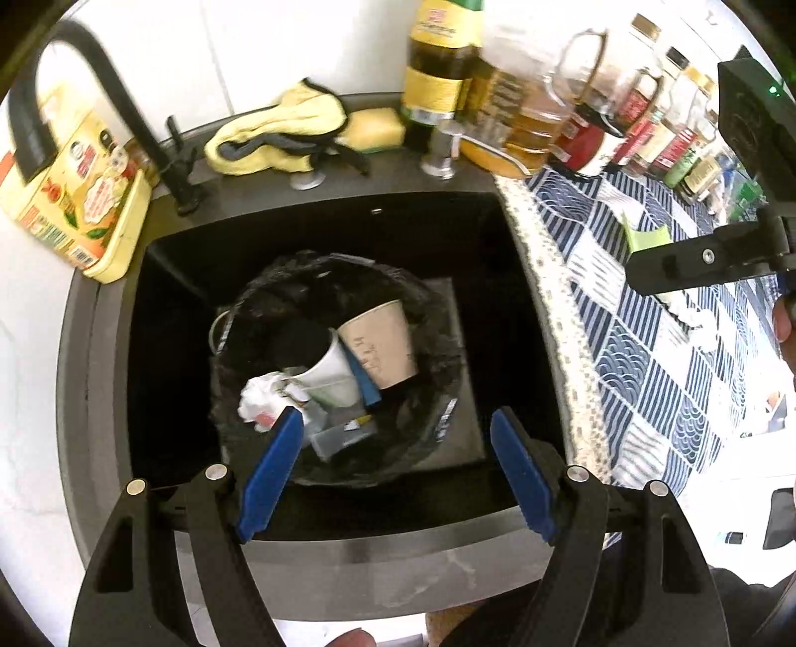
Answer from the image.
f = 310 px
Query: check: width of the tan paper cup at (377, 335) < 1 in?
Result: No.
